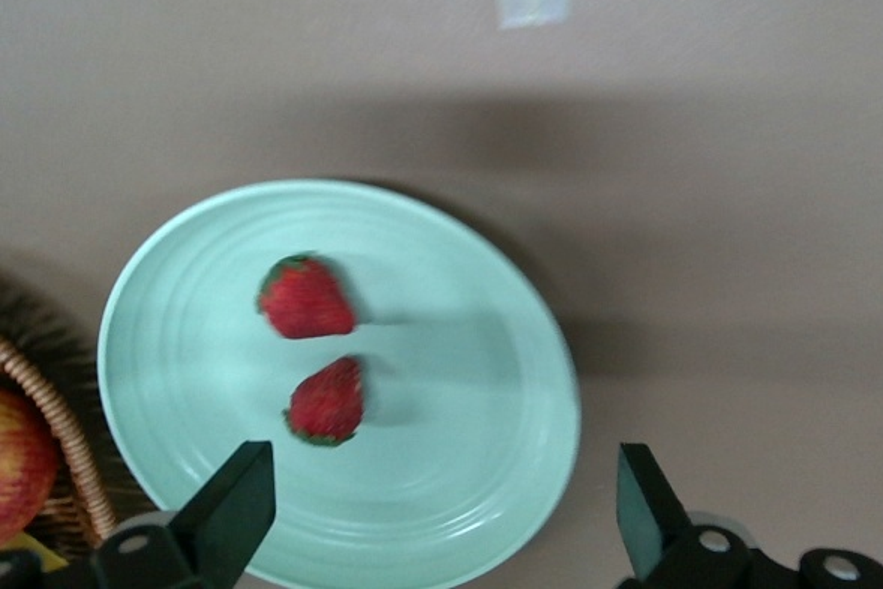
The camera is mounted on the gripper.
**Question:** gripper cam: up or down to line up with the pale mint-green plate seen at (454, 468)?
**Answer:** down

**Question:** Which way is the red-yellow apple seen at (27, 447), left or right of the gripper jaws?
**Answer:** left

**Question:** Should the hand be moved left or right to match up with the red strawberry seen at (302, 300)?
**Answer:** left

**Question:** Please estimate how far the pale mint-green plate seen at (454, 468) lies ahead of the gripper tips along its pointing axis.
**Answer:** 88 mm

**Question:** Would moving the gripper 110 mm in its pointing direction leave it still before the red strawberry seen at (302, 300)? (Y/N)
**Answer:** N

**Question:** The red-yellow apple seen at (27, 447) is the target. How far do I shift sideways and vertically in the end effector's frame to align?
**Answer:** left 176 mm, down 30 mm

